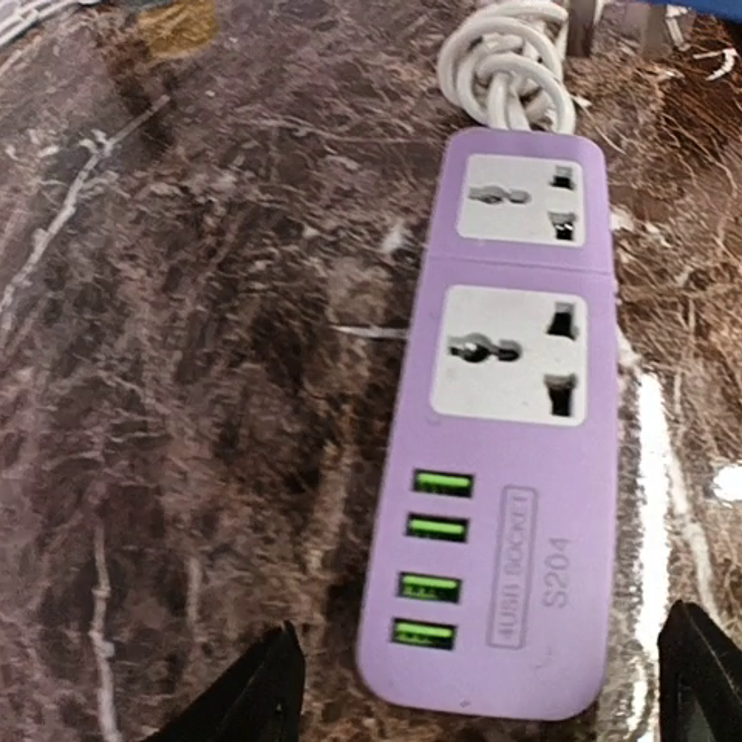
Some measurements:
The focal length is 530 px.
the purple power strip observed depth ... 9.1 centimetres
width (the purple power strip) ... 4.7 centimetres
